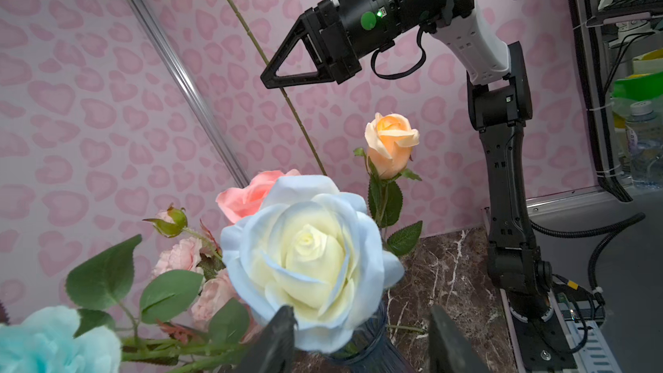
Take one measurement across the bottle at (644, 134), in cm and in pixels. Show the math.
Physical size ≈ 18.8 cm
Edges: (641, 101), (651, 188)
Apparent size = √((651 − 641)² + (188 − 101)²) = 88 px
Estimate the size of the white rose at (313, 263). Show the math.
Physical size ≈ 7.4 cm
Edges: (261, 206), (365, 320)
Apparent size = √((365 − 261)² + (320 − 206)²) = 154 px
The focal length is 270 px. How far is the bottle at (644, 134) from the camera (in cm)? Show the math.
Depth = focal length × physical size ÷ apparent size = 270 × 18.8 ÷ 88 = 57.7 cm
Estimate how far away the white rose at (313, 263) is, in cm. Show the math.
Depth = focal length × physical size ÷ apparent size = 270 × 7.4 ÷ 154 = 13.0 cm
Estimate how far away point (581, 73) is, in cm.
56.4
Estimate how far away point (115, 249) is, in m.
0.15
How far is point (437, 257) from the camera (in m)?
0.70
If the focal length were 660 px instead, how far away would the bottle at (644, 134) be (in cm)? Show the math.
Depth = focal length × physical size ÷ apparent size = 660 × 18.8 ÷ 88 = 141.0 cm
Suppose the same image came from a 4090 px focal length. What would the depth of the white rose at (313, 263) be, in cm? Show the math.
Depth = focal length × physical size ÷ apparent size = 4090 × 7.4 ÷ 154 = 196.5 cm
